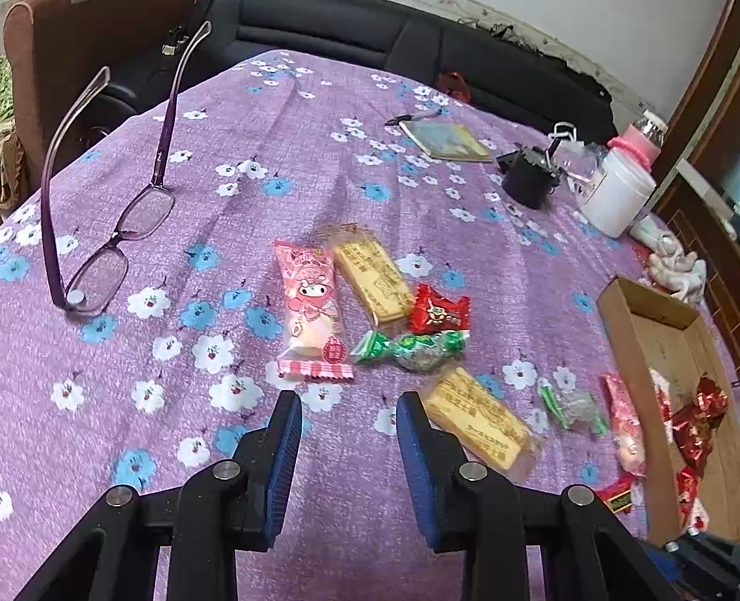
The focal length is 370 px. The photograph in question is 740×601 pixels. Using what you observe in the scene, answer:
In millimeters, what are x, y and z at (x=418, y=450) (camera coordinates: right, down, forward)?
(13, 39, 88)

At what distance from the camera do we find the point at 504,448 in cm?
18.8

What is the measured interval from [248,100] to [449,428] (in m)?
0.407

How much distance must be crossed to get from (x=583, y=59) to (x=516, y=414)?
175.2 centimetres

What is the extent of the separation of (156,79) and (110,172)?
1.048 meters

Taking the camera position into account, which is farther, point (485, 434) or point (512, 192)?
point (512, 192)

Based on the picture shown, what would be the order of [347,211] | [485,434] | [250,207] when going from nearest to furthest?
[485,434], [250,207], [347,211]

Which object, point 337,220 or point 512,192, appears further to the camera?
point 512,192

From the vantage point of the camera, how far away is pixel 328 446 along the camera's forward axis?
17.3cm

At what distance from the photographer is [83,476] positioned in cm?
11.8

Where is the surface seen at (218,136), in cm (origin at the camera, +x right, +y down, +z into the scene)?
(-14.5, -16.0, 30.6)

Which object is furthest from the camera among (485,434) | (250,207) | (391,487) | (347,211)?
(347,211)

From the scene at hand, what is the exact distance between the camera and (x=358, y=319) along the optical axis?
229 mm

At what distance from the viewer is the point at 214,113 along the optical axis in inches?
13.11

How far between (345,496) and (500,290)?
0.200m

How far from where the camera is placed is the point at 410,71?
1.152 metres

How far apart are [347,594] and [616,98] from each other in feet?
6.513

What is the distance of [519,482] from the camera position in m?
0.187

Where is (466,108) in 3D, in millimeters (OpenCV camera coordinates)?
(164, -318, 529)

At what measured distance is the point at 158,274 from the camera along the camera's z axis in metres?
0.200

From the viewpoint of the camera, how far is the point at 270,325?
20.5 cm

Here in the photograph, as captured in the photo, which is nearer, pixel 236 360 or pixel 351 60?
pixel 236 360

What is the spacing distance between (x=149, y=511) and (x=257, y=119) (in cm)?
38.5
